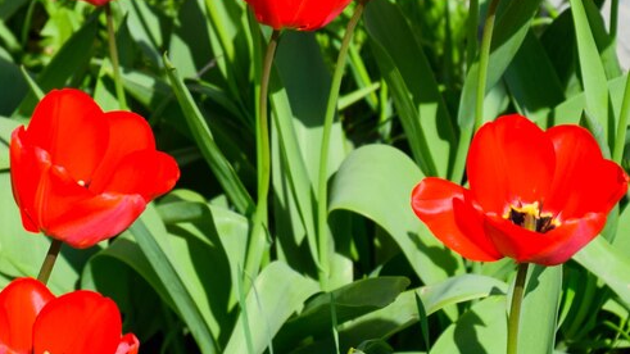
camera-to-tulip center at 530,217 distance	3.4 feet
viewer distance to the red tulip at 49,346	3.3 feet
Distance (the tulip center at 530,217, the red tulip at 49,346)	0.8 feet
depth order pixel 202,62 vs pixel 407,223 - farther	pixel 202,62
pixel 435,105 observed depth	4.6 feet
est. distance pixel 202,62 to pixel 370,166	0.8 feet
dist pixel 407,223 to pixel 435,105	0.4 feet
